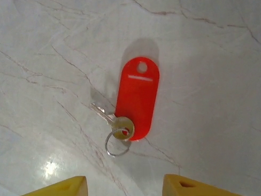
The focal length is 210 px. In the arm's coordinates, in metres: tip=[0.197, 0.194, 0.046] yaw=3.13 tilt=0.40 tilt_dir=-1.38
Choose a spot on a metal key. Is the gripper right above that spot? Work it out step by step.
Metal key: pixel (103, 110)
Going straight down, the gripper lands at: (129, 161)
Gap right in the image ≈ -0.014 m
Gap up in the image ≈ 0.032 m
Image right, in the arm's axes = (cos(yaw), sin(yaw)) = (cos(3.13), sin(3.13)) = (-1.000, 0.012)
Image up, in the arm's axes = (-sin(yaw), cos(yaw)) = (-0.012, -1.000)
Move = gap right × image right + gap up × image up = -0.014 × (-1.000, 0.012) + 0.032 × (-0.012, -1.000) = (0.014, -0.032) m
Target = tip + move = (0.197, 0.194) + (0.014, -0.032) = (0.211, 0.162) m
Length of the move = √(0.014² + (-0.032)²) = 0.035 m
Lined up (within 0.02 m)? 0.035 ≥ 0.02, so no
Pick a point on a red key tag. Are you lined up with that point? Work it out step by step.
Red key tag: pixel (137, 97)
Going straight down, the gripper lands at: (129, 161)
Gap right in the image ≈ 0.006 m
Gap up in the image ≈ 0.039 m
Image right, in the arm's axes = (cos(yaw), sin(yaw)) = (cos(3.13), sin(3.13)) = (-1.000, 0.012)
Image up, in the arm's axes = (-sin(yaw), cos(yaw)) = (-0.012, -1.000)
Move = gap right × image right + gap up × image up = 0.006 × (-1.000, 0.012) + 0.039 × (-0.012, -1.000) = (-0.006, -0.039) m
Target = tip + move = (0.197, 0.194) + (-0.006, -0.039) = (0.191, 0.155) m
Length of the move = √((-0.006)² + (-0.039)²) = 0.039 m
Lined up (within 0.02 m)? 0.039 ≥ 0.02, so no
